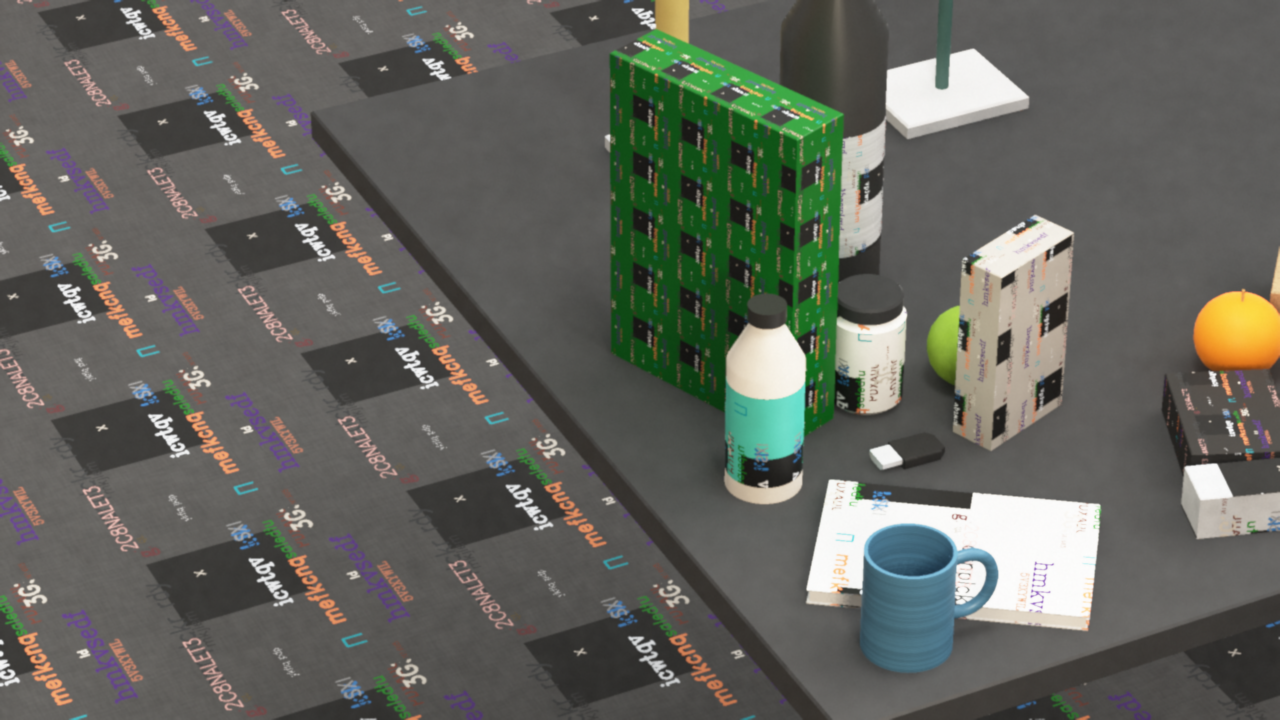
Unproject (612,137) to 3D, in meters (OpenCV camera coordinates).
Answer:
(-0.022, -0.175, 3.119)

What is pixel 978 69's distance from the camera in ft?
11.794

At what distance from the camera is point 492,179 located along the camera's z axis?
3463 mm

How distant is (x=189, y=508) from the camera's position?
14.066 ft

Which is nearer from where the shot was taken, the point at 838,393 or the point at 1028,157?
the point at 838,393

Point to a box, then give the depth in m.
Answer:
[719,216], 3.068 m

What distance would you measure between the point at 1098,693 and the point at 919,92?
77.1 cm

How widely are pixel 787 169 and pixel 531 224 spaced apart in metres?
0.460

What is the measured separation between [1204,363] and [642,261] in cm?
46.2

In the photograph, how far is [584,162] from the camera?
3.487m

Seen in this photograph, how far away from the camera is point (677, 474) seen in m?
3.094

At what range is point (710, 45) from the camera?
12.015 ft

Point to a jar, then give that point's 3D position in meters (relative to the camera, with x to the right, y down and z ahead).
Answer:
(869,344), at (0.181, -0.012, 3.118)

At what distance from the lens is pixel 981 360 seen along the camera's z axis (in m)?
3.084

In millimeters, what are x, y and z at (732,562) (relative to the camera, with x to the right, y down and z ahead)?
(70, 153, 2999)

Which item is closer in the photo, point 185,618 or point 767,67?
point 767,67

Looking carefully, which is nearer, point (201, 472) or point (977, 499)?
point (977, 499)

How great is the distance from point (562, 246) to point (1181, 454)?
588 mm

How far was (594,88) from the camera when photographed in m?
3.596
